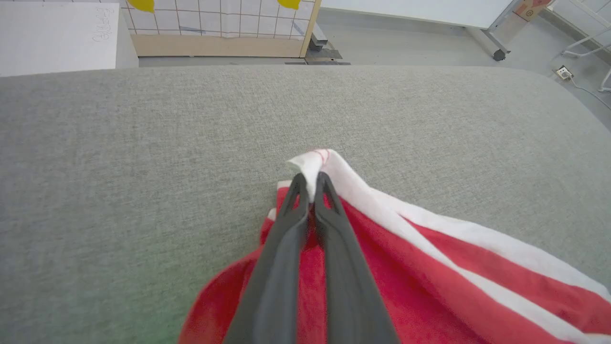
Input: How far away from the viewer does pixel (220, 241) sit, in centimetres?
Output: About 10.7 centimetres from the camera.
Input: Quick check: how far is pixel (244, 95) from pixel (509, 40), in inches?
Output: About 70.6 inches apart.
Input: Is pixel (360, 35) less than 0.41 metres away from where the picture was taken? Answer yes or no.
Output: No.
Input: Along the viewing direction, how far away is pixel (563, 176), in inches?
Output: I'd estimate 8.8 inches.
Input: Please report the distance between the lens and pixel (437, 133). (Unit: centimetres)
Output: The depth is 19.6 centimetres.
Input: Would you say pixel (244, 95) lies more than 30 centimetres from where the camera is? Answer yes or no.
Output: No.
